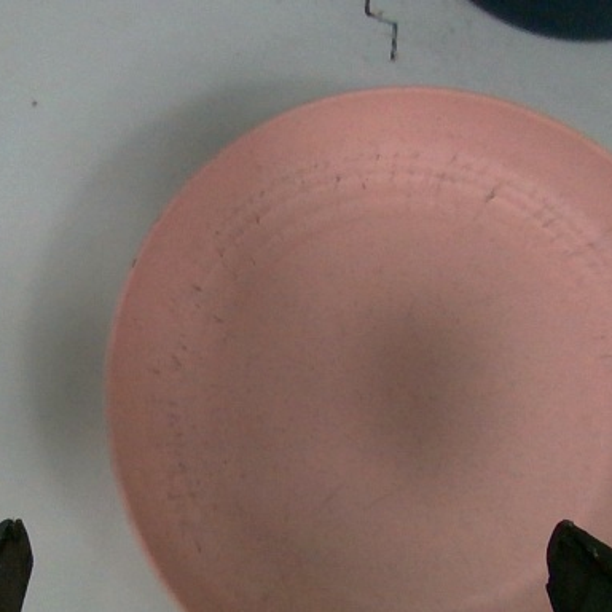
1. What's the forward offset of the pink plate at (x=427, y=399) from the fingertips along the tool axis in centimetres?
11.9
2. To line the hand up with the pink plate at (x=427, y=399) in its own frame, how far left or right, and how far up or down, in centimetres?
right 6.7, down 4.7
